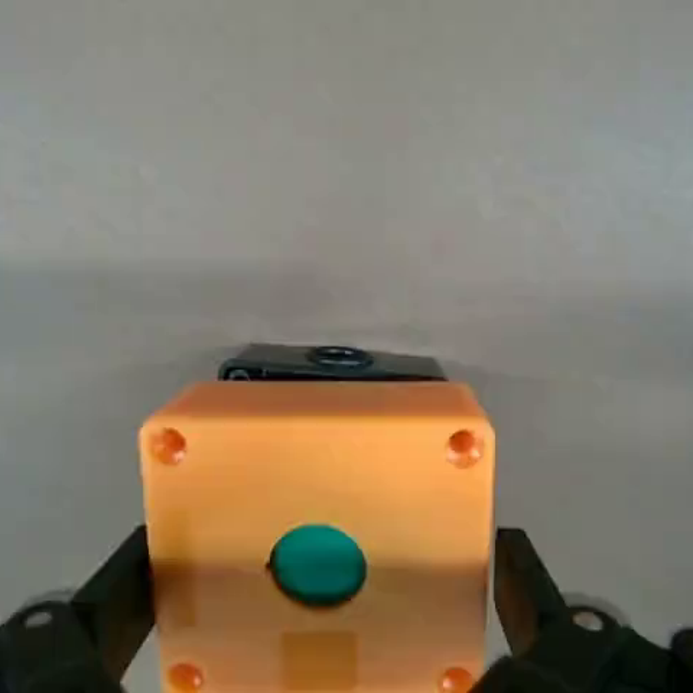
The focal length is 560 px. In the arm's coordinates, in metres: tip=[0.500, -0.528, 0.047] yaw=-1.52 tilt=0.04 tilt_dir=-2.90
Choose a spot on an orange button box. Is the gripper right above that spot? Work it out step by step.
Orange button box: at (318, 534)
Going straight down, the gripper lands at: (335, 536)
Error right in the picture ≈ -0.002 m
Error up in the picture ≈ 0.017 m
Picture right, in the arm's axes = (cos(yaw), sin(yaw)) = (cos(-1.52), sin(-1.52)) = (0.051, -0.999)
Picture up, in the arm's axes = (-sin(yaw), cos(yaw)) = (0.999, 0.051)
Move = error right · picture right + error up · picture up = -0.002 · (0.051, -0.999) + 0.017 · (0.999, 0.051) = (0.017, 0.003) m
Target = tip + move = (0.500, -0.528) + (0.017, 0.003) = (0.517, -0.525) m
Length of the move = √(0.017² + 0.003²) = 0.017 m
Lined up (within 0.02 m)? 0.017 < 0.02, so yes
